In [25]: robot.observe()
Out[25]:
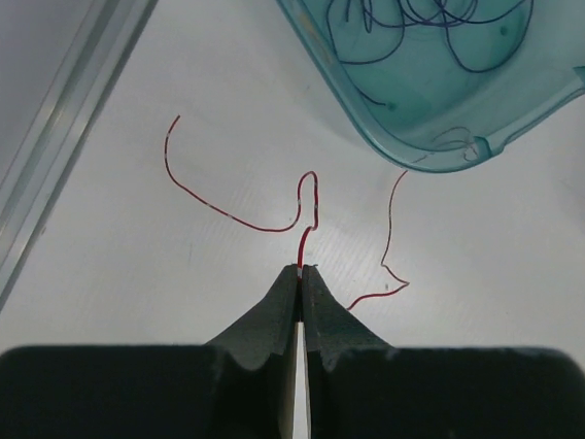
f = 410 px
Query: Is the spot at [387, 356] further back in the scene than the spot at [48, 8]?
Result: no
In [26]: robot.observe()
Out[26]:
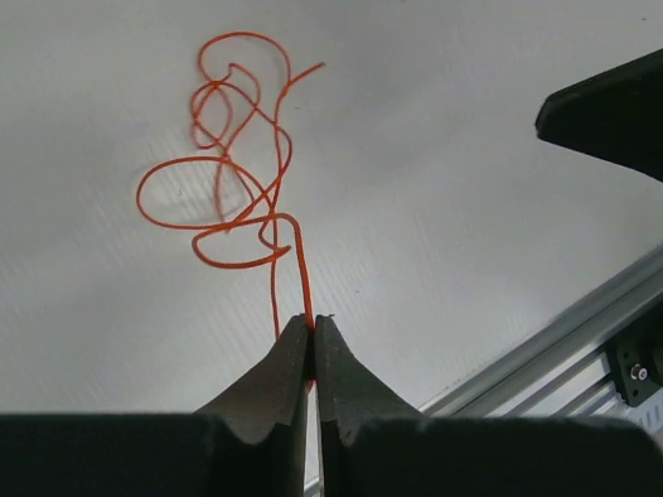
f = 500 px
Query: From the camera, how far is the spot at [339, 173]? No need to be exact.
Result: approximately 314 mm
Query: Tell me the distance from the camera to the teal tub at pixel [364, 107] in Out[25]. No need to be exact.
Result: approximately 283 mm
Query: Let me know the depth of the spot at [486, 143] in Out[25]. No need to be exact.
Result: approximately 296 mm
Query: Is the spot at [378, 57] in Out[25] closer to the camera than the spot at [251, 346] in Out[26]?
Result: no
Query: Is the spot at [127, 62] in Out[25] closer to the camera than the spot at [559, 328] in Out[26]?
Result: yes
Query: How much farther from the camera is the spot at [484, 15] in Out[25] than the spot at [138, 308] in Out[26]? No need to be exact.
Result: 87 mm
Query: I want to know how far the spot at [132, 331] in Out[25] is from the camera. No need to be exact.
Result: approximately 365 mm
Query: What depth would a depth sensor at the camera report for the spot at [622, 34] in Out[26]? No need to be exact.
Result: approximately 390 mm
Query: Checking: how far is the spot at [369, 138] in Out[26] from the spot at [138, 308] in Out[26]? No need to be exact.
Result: approximately 175 mm
